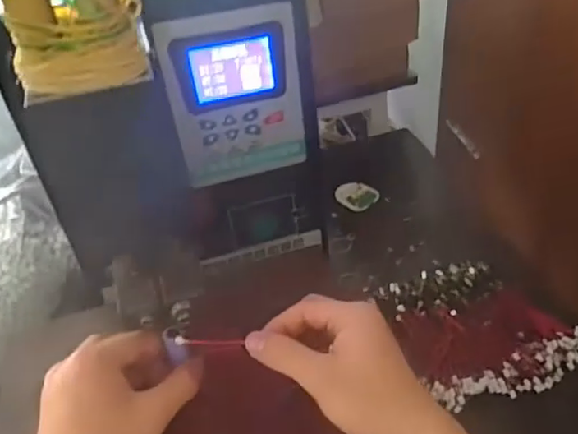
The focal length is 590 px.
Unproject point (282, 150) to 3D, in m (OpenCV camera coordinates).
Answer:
(-0.004, -0.060, 0.535)

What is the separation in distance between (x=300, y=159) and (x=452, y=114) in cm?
79.8

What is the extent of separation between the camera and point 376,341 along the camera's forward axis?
38.1 cm

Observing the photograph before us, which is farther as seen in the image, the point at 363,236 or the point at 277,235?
the point at 363,236

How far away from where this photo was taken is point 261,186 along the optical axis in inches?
21.93

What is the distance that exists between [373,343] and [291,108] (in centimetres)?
22.4

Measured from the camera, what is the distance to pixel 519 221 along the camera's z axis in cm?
106.5

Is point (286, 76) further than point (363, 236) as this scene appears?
No

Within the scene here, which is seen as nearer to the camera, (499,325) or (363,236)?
(499,325)

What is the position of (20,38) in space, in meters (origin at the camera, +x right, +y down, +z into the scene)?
(-0.134, -0.091, 0.312)

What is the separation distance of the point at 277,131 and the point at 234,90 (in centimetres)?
5.4

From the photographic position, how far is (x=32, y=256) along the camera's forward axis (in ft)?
1.814

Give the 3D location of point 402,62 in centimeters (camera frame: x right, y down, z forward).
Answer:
(18.5, -25.0, 92.3)

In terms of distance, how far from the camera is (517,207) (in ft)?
3.525

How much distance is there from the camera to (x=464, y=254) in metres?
0.849

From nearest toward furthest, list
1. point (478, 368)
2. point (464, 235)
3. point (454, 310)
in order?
point (478, 368) < point (454, 310) < point (464, 235)

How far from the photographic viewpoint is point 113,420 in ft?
1.243

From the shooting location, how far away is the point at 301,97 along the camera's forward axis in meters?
0.505

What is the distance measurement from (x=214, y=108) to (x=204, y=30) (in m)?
0.066

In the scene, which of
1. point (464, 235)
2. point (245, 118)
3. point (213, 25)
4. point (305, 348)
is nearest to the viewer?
point (305, 348)

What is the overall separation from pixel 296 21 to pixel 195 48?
8.2 cm

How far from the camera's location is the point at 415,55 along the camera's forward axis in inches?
60.62

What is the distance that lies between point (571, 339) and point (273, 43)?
0.408m
